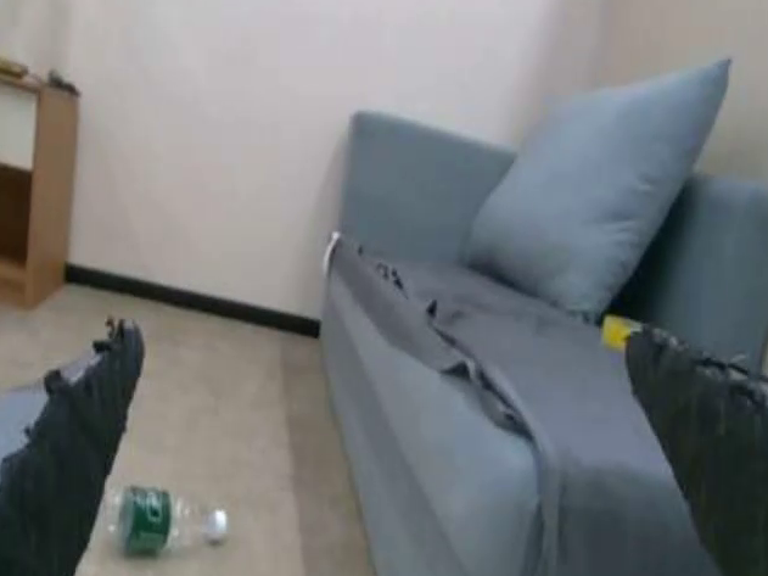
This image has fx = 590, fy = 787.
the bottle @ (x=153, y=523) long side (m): 0.158
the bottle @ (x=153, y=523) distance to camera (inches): 31.2
